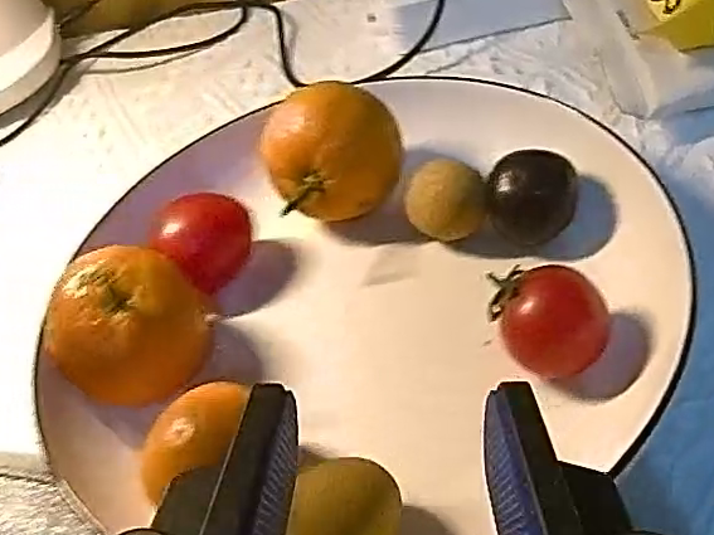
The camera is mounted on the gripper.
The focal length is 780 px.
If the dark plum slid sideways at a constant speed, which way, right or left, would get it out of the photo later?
Left.
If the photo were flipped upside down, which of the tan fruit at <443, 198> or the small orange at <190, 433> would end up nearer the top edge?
The small orange.
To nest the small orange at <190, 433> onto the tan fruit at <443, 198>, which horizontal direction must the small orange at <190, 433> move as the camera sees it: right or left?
Right.
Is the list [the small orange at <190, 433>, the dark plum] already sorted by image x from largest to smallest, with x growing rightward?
No.
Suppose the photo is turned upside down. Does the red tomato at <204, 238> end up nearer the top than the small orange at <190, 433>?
No.
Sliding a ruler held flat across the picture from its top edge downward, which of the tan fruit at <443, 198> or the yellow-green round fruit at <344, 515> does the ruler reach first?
The tan fruit.
